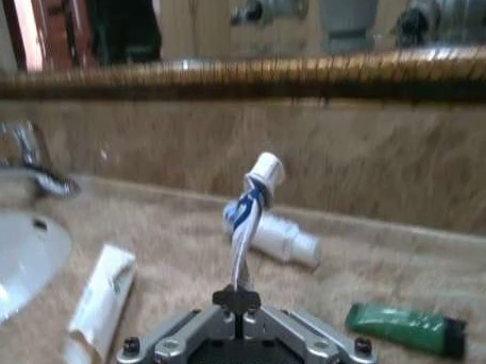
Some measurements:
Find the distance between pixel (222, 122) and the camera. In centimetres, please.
about 53.8 centimetres
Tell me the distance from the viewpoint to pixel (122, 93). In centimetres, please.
about 60.7 centimetres
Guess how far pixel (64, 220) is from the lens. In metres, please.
about 0.592 metres
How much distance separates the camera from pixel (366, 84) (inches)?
about 17.3 inches
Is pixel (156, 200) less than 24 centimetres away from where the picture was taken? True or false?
false
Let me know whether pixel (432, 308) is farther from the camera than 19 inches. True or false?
false
